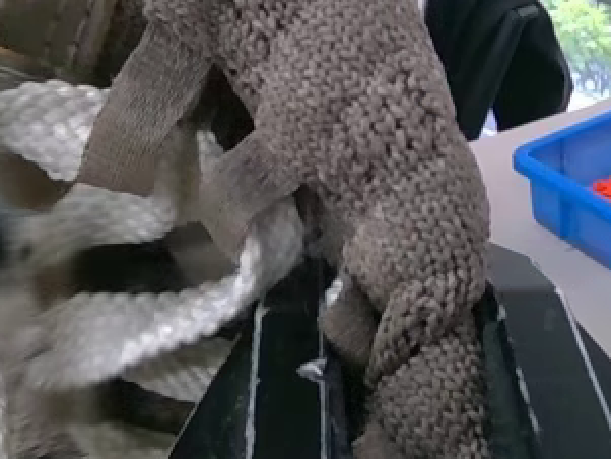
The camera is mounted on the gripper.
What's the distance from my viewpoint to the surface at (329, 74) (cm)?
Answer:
~7.2 cm
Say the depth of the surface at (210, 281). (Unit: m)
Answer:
~0.092 m
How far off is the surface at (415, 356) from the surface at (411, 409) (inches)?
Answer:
~0.2 in
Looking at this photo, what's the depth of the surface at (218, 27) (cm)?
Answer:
~8.0 cm
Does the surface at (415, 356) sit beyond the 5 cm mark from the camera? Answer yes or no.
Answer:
yes
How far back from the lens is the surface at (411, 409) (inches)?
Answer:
~2.7 in
